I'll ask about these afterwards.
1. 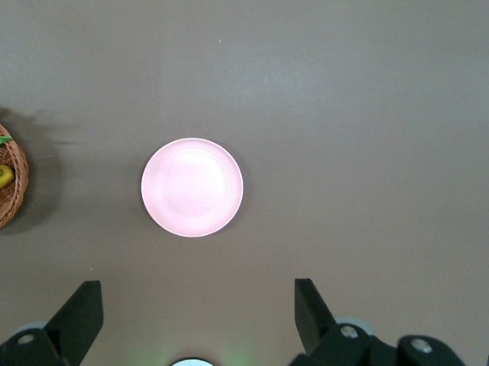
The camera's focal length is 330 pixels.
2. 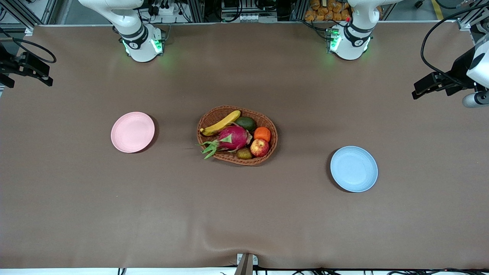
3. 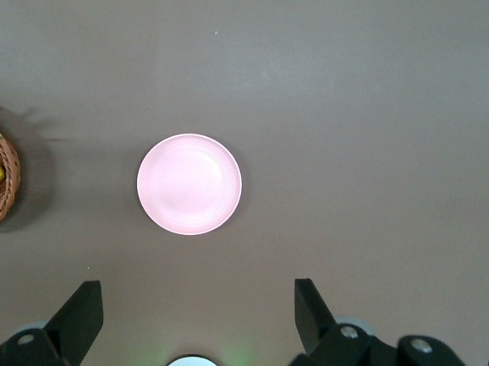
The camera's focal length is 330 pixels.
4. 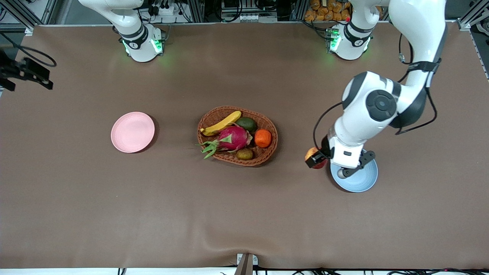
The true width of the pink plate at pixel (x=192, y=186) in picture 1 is 0.20m.
